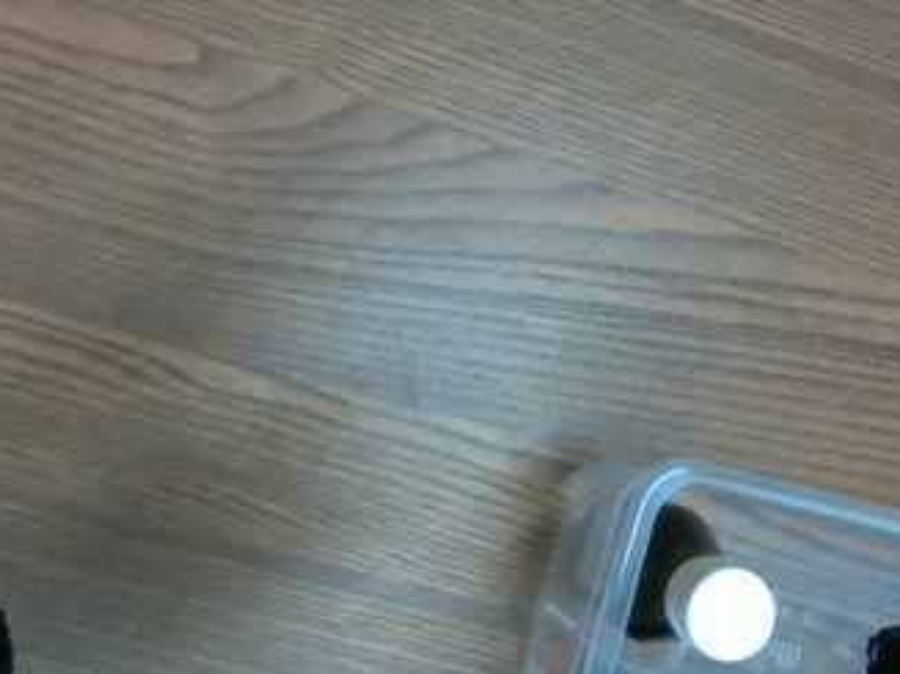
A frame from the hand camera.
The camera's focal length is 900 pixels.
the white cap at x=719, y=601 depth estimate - 0.281 metres.
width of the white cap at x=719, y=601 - 0.035 metres.
